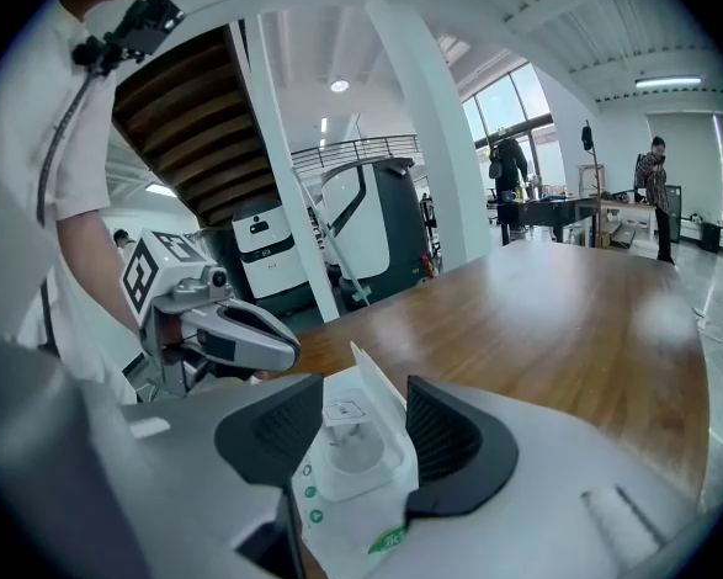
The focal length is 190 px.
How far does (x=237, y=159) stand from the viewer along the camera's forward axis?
1614 mm

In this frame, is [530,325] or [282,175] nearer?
[530,325]

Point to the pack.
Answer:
(343, 467)

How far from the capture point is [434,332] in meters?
0.304

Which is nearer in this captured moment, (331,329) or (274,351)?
(274,351)

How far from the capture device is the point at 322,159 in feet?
18.119

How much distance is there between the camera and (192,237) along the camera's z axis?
4.595 ft

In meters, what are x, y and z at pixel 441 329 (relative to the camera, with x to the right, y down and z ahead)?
(0.139, 0.070, 0.304)

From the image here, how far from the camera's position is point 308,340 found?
0.388 metres

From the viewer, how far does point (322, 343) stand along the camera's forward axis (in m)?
0.365

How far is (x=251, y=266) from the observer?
1527mm

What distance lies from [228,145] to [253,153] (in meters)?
0.298

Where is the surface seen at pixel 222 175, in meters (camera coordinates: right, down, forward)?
(-1.681, -1.361, 1.708)

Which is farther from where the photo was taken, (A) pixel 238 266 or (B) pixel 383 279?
(A) pixel 238 266

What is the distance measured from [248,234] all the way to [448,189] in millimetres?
1566

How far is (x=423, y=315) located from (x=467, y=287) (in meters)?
0.152

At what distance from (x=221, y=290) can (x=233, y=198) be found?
272.1 centimetres

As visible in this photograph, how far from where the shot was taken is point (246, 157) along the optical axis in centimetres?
165.7
